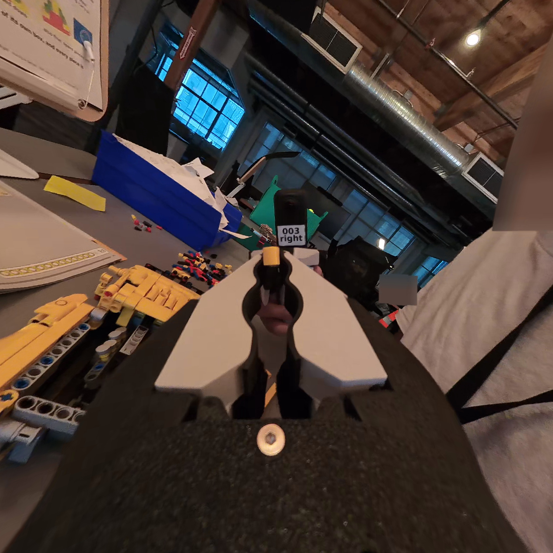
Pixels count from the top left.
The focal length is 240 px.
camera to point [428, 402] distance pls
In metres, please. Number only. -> 0.060
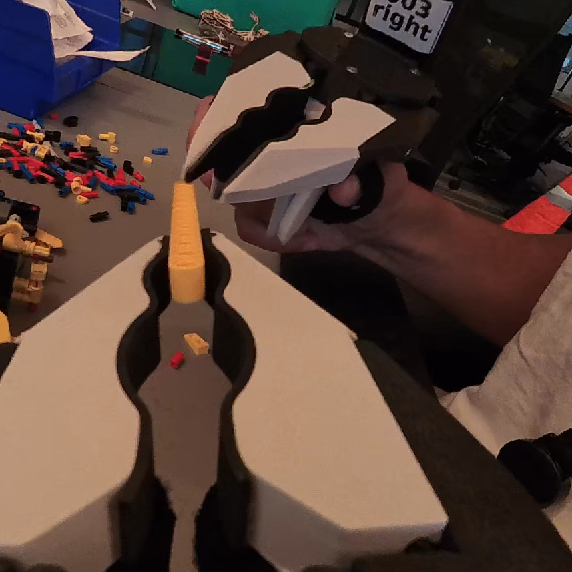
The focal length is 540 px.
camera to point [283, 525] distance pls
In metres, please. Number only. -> 0.069
